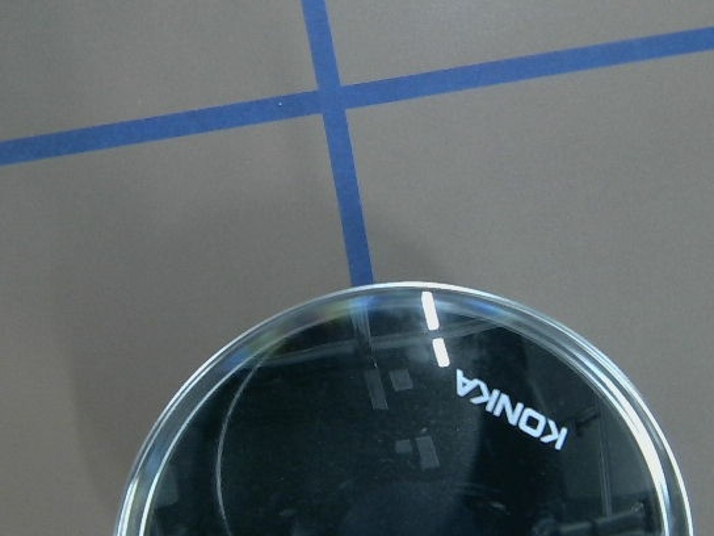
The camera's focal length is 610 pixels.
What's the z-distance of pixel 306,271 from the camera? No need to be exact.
Roughly 27 cm from the viewpoint.
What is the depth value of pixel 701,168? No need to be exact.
Approximately 27 cm.
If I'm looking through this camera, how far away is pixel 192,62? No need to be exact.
Pixel 192,62 sits about 27 cm away.
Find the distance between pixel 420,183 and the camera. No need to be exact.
I'd say 27 cm.
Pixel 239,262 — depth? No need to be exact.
Roughly 27 cm from the viewpoint.
